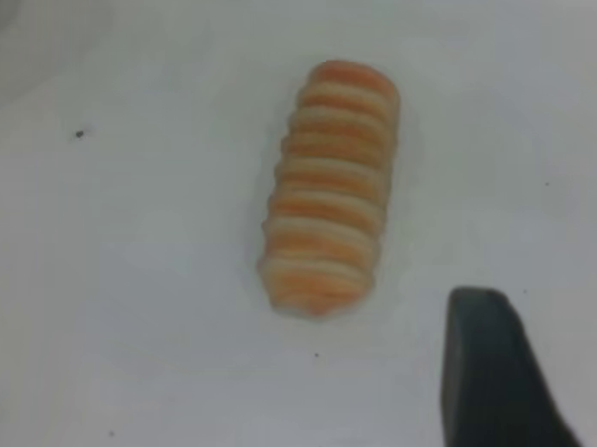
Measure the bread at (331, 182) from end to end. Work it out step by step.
True size ≈ 14.2 cm
Edge pixels: (307, 313), (354, 63)
Apparent size = √((354 − 307)² + (313 − 63)²) = 254 px
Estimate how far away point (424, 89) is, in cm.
51.9
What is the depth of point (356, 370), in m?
0.447
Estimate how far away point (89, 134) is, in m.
0.509
